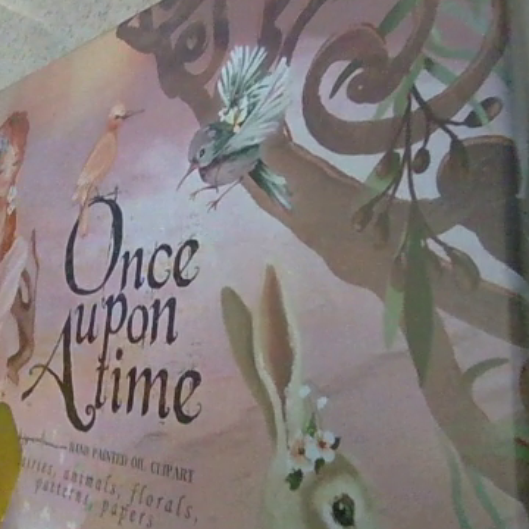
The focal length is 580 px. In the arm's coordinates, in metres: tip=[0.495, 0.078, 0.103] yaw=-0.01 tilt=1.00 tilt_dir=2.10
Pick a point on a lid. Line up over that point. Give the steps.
Lid: pixel (287, 300)
Spot straight below the gripper: (295, 429)
Offset right in the picture ~ -0.001 m
Offset up in the picture ~ 0.022 m
Picture right, in the arm's axes = (cos(yaw), sin(yaw)) = (cos(-0.01), sin(-0.01)) = (1.000, -0.010)
Picture up, in the arm's axes = (-sin(yaw), cos(yaw)) = (0.010, 1.000)
Move = offset right * picture right + offset up * picture up = -0.001 * (1.000, -0.010) + 0.022 * (0.010, 1.000) = (-0.001, 0.022) m
Goal = tip + move = (0.495, 0.078) + (-0.001, 0.022) = (0.494, 0.100) m
Distance to move = sqrt((-0.001)**2 + 0.022**2) = 0.022 m
Lined up before moving (within 0.02 m)? 0.022 >= 0.02, so no
